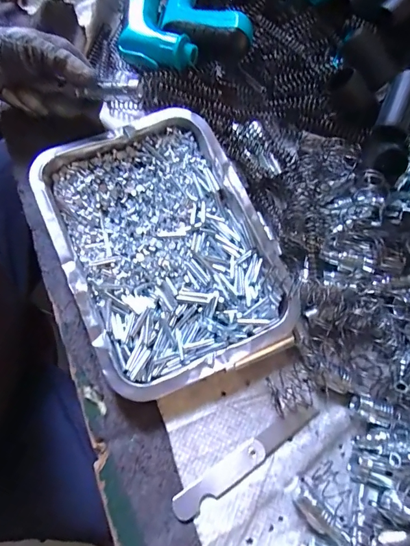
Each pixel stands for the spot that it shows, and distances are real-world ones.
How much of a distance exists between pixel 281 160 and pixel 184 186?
107 mm

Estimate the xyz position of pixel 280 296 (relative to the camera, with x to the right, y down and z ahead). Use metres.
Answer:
(0.069, 0.022, 0.341)

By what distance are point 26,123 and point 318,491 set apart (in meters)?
0.450

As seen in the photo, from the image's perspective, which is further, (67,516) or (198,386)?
(67,516)

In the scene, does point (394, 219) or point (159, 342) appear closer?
point (159, 342)

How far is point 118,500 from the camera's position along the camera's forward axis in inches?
11.82

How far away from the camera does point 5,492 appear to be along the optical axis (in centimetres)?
43.1

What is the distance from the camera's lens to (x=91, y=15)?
0.436 m

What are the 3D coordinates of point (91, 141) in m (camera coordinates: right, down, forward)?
(-0.113, -0.132, 0.372)

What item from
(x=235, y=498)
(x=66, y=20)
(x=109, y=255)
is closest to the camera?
(x=235, y=498)

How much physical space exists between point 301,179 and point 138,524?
1.127ft

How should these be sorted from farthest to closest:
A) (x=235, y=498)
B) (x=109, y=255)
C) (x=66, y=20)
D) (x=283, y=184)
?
(x=66, y=20)
(x=283, y=184)
(x=109, y=255)
(x=235, y=498)

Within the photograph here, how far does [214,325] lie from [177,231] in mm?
100

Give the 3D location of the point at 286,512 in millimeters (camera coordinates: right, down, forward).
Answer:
(68, 200, 311)

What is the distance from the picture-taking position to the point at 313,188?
372 millimetres

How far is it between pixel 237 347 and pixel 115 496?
15.6 centimetres

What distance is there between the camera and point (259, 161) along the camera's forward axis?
39.3 centimetres

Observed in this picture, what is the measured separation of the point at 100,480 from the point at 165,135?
332mm

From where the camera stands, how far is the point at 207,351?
1.073 feet

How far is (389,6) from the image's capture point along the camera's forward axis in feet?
1.367

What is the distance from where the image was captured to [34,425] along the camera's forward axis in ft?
1.464

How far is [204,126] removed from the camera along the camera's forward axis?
1.276ft
